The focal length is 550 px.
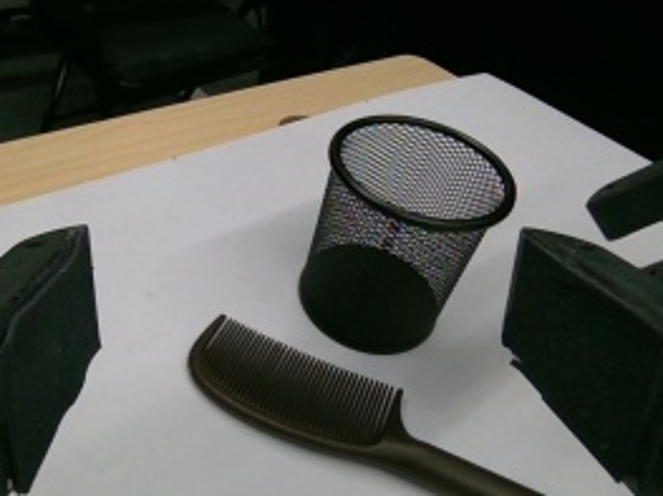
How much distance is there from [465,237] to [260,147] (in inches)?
8.74

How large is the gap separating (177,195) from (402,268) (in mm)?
178

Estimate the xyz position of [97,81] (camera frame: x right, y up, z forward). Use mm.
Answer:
(-419, 298, 939)

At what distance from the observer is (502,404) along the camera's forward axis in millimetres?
301

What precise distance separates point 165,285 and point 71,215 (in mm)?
84

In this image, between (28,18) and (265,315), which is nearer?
(265,315)

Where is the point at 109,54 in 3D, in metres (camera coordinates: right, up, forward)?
(-0.393, 0.345, 0.935)

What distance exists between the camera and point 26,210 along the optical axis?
1.060 feet

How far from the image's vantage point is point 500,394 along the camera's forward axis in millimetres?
305

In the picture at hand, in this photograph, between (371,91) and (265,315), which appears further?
(371,91)

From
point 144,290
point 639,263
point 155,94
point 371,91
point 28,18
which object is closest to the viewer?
point 144,290

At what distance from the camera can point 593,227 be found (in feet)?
1.457

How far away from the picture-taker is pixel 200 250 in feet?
1.091

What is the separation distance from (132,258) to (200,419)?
0.373 feet

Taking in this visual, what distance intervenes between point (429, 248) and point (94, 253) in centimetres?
19.4

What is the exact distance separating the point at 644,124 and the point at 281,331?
107.6cm

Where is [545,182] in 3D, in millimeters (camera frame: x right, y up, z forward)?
(176, 54, 480)

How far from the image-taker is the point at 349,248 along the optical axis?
0.269 metres

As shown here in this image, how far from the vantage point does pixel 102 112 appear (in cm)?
96.3

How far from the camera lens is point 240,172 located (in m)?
0.399

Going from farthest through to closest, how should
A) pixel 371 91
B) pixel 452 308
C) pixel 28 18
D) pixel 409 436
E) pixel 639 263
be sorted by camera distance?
1. pixel 28 18
2. pixel 371 91
3. pixel 639 263
4. pixel 452 308
5. pixel 409 436

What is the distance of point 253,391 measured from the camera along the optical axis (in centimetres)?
26.4

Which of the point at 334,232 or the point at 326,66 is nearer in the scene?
the point at 334,232
